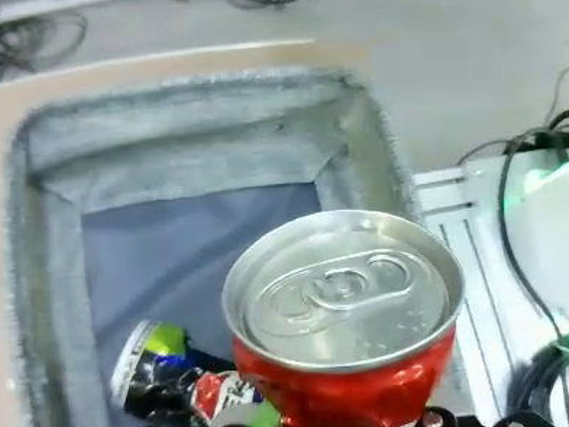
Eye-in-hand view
Report the depth value at the spot at pixel [536, 112]. Report lengths in centimeters. Just the number.
149

Between the spot at pixel [542, 274] and the spot at pixel [536, 112], how far is it, in centimeters? Just the number.
120

Give me the range from the camera to the spot at pixel [437, 158]. Report lengths in centimeters. Just the number.
138

Please identify which of the spot at pixel [542, 274] and the spot at pixel [133, 2] is nearest the camera.
spot at pixel [542, 274]

How far does the camera sit from the spot at pixel [41, 31], in centimeters? Just the number.
134

Tell me if the spot at pixel [285, 320] is beyond 20 cm from the camera. Reply YES or NO.
NO

Camera-to-spot at pixel [520, 78] range, in centimeters? Just the number.
153

